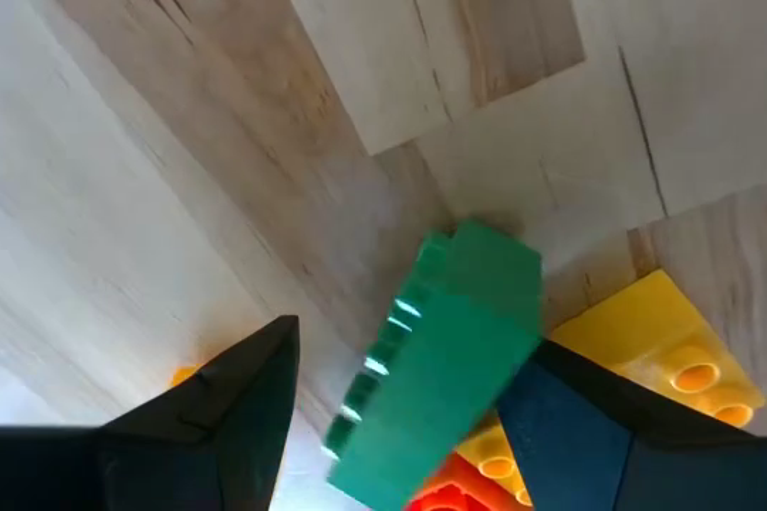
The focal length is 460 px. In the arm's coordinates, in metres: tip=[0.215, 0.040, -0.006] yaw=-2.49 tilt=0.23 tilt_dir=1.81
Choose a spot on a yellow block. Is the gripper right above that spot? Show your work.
Yellow block: pixel (661, 348)
Where the gripper would land: (400, 340)
Error right in the picture ≈ 0.056 m
Error up in the picture ≈ 0.005 m
Picture right, in the arm's axes = (cos(yaw), sin(yaw)) = (cos(-2.49), sin(-2.49)) = (-0.795, -0.606)
Picture up, in the arm's axes = (-sin(yaw), cos(yaw)) = (0.606, -0.795)
Move = error right × picture right + error up × picture up = 0.056 × (-0.795, -0.606) + 0.005 × (0.606, -0.795) = (-0.041, -0.038) m
Goal = tip + move = (0.215, 0.040) + (-0.041, -0.038) = (0.174, 0.002) m
Distance to move = √((-0.041)² + (-0.038)²) = 0.056 m
Lined up (within 0.02 m)? 0.056 ≥ 0.02, so no
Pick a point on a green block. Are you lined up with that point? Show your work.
Green block: pixel (448, 362)
Where the gripper would land: (400, 340)
Error right in the picture ≈ 0.008 m
Error up in the picture ≈ 0.011 m (measured parallel to the ground, though from here the point appears below the landing spot)
Picture right, in the arm's axes = (cos(yaw), sin(yaw)) = (cos(-2.49), sin(-2.49)) = (-0.795, -0.606)
Picture up, in the arm's axes = (-sin(yaw), cos(yaw)) = (0.606, -0.795)
Move = error right × picture right + error up × picture up = 0.008 × (-0.795, -0.606) + 0.011 × (0.606, -0.795) = (0.000, -0.014) m
Goal = tip + move = (0.215, 0.040) + (0.000, -0.014) = (0.215, 0.026) m
Distance to move = √(0.000² + (-0.014)²) = 0.014 m
Lined up (within 0.02 m)? 0.014 < 0.02, so yes
